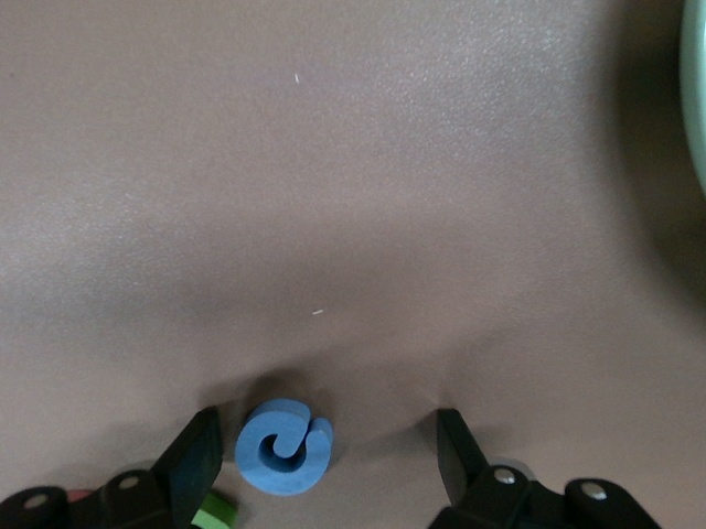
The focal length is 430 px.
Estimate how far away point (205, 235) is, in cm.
13.5
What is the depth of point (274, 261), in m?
0.136
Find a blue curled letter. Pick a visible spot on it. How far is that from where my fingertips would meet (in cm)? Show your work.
Where the fingertips would meet: at (327, 421), depth ≈ 16.4 cm
Blue curled letter: at (282, 451), depth ≈ 14.1 cm
Ahead = object depth − fingertip depth = 14.1 − 16.4 = -2.3 cm
Right of the fingertips ≈ -1.3 cm
Down from the fingertips ≈ 0.2 cm
Total distance = √(ahead² + right² + down²) = √((-2.3)² + (-1.3)² + 0.2²) = 2.6 cm
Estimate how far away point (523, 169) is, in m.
0.129
